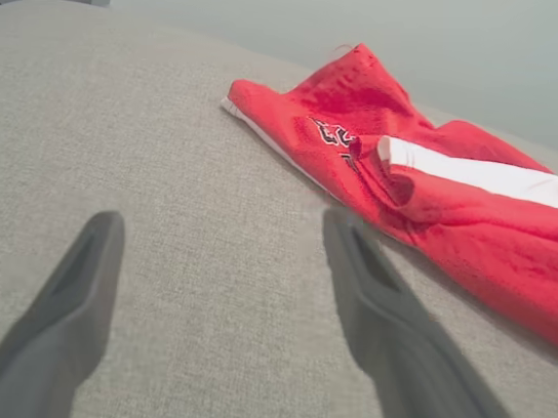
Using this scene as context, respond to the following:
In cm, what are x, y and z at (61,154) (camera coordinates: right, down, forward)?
(-12.3, -3.1, 27.3)

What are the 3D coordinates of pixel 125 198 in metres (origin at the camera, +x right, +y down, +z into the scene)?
(-0.082, -0.006, 0.261)

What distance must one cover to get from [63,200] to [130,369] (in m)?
0.099

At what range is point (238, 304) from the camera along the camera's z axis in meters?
0.235

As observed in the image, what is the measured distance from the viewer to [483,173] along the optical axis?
1.102 ft

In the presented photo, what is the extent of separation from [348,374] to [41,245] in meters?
0.151

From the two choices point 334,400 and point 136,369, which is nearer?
point 136,369

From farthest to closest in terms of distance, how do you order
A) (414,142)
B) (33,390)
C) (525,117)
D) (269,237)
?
1. (525,117)
2. (414,142)
3. (269,237)
4. (33,390)

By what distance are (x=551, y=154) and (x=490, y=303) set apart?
30.3 centimetres

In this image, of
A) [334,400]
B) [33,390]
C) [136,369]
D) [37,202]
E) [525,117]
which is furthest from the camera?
[525,117]

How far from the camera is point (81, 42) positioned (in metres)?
0.391

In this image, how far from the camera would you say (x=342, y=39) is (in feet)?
2.562

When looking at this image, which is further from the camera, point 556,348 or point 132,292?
point 556,348

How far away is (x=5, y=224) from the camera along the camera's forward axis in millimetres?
226

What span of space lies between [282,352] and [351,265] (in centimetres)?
14.7

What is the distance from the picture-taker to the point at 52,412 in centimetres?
6.6

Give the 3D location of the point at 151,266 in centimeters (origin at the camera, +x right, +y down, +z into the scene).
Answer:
(-6.1, 2.7, 23.4)

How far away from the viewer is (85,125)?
0.300 metres

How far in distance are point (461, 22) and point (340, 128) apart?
0.511 m

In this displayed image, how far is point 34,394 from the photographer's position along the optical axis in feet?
0.205

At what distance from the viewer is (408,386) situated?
7.1 centimetres

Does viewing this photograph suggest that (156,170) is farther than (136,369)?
Yes

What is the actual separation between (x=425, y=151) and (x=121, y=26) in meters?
0.291
